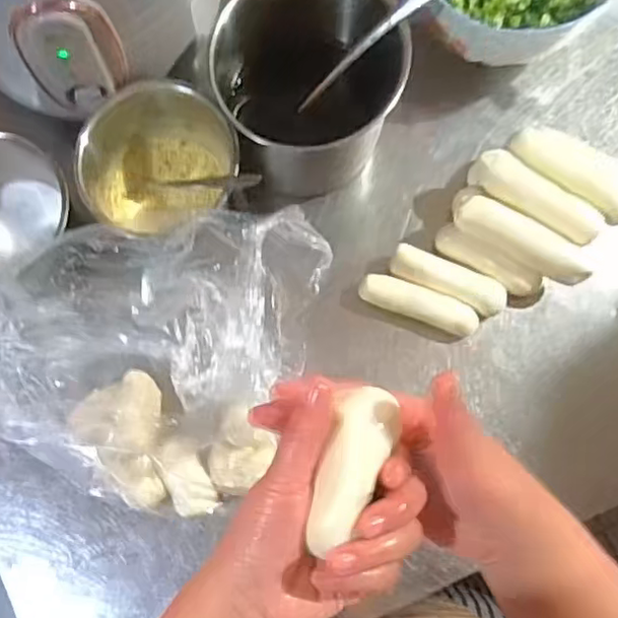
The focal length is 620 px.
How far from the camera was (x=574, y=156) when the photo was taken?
60.1 cm

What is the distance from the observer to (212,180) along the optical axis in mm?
612

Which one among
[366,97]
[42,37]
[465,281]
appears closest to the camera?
[42,37]

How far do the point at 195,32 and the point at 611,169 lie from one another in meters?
0.380

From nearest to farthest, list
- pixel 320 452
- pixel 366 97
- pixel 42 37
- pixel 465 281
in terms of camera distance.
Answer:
pixel 320 452, pixel 42 37, pixel 465 281, pixel 366 97

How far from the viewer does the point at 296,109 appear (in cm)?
62.6

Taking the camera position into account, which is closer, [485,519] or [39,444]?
[485,519]

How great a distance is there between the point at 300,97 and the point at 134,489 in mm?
387

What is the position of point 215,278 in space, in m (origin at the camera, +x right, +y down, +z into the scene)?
(-0.067, -0.018, 0.436)

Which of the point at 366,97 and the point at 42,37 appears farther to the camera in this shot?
the point at 366,97

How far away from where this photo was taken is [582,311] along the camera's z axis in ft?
1.934

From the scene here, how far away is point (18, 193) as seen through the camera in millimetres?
597

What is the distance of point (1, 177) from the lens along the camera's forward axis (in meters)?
0.597

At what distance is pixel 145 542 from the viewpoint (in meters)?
0.514

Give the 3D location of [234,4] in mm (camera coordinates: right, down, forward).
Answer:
(-65, -232, 547)

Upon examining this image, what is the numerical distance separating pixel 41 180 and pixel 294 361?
1.180 feet

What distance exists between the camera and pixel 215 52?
54.8cm

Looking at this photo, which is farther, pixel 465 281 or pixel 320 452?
pixel 465 281

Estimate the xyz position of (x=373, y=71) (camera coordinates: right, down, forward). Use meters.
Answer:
(0.051, -0.204, 0.629)

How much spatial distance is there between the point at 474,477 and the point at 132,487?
306mm

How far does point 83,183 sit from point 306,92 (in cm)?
21.8

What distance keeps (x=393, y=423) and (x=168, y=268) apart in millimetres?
269

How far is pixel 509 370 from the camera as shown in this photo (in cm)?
60.0
